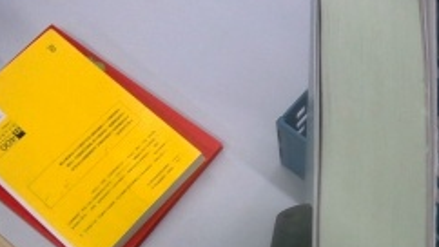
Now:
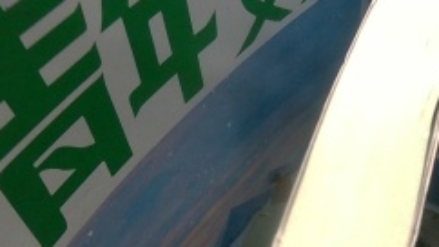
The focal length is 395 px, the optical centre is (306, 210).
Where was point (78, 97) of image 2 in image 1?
out of view
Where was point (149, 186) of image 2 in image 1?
out of view
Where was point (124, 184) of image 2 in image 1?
out of view
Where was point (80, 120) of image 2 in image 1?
out of view
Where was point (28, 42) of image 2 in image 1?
out of view
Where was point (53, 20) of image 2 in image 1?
out of view
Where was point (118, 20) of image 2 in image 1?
out of view
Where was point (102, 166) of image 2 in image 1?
out of view
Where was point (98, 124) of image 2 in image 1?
out of view
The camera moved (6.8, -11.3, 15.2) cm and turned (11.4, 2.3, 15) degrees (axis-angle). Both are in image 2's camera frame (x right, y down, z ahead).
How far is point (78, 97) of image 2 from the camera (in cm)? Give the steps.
Same point in image 1: out of view, so can't triangulate
Estimated depth ~ 9.6 cm
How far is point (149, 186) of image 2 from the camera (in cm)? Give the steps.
Same point in image 1: out of view, so can't triangulate
Estimated depth ~ 13.3 cm
